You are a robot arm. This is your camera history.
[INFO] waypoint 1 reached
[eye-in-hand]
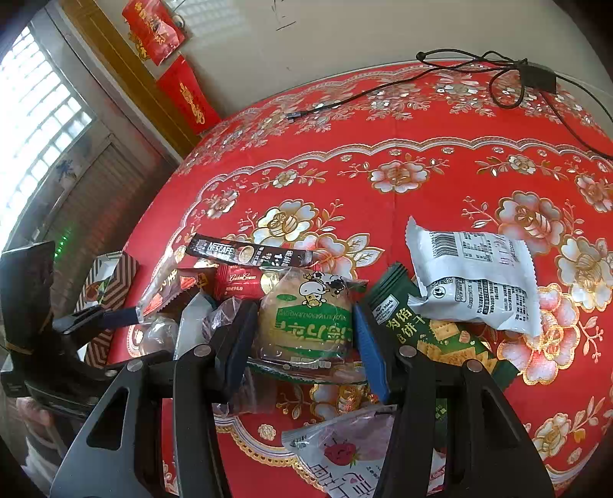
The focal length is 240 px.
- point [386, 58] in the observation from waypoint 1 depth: 34.0 centimetres
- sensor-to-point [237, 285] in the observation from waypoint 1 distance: 17.3 centimetres
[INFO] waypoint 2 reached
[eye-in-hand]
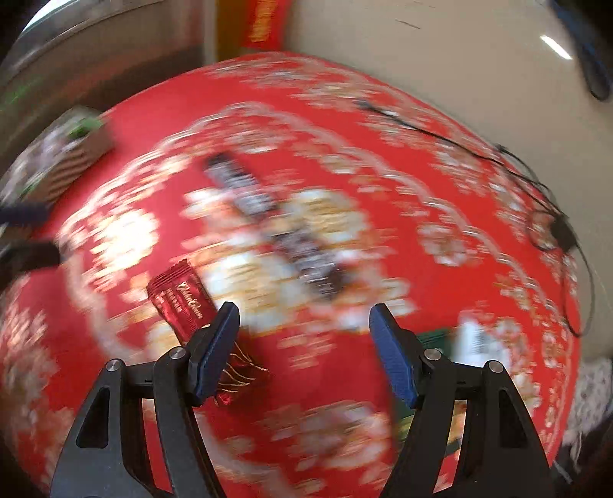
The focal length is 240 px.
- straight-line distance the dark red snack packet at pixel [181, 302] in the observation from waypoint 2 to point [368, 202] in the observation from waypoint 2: 15.8 centimetres
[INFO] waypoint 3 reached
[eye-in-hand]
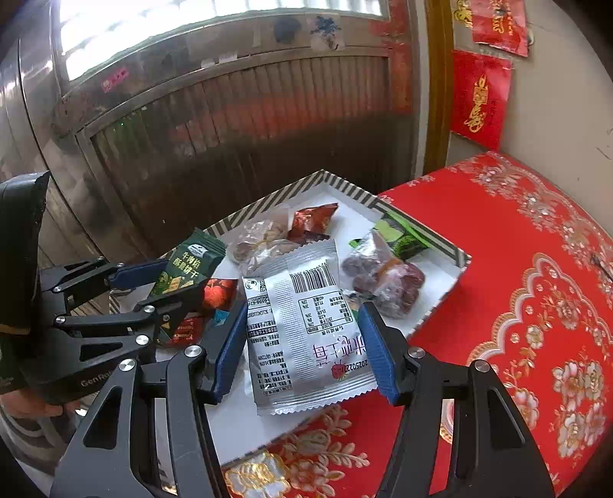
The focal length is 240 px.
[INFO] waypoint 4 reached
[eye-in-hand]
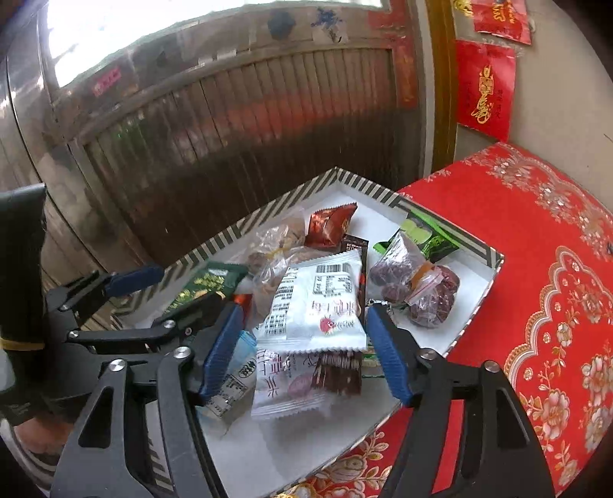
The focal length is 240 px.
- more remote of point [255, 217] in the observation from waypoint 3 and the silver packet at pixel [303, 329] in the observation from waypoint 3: point [255, 217] in the observation from waypoint 3
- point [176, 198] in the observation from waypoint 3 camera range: 36.8 centimetres
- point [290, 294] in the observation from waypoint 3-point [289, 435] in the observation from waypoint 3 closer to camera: point [290, 294] in the observation from waypoint 3
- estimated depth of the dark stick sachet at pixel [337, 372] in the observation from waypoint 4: 11.5 centimetres
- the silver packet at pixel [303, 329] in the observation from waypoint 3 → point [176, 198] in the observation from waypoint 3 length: 36.9 centimetres
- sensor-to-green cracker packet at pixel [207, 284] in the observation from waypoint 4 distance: 19.4 centimetres
